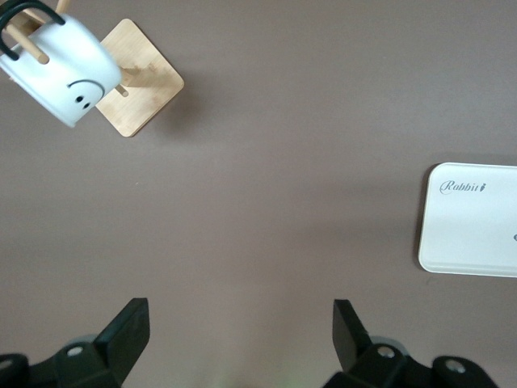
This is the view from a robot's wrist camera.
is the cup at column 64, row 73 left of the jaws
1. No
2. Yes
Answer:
2
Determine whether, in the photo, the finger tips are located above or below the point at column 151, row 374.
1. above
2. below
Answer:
1
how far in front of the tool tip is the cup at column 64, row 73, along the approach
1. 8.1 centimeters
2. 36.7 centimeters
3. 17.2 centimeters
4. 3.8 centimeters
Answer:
3
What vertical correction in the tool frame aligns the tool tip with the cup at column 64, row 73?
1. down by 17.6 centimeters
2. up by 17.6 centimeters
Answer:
2
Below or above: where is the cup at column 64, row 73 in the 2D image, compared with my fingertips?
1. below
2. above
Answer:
2
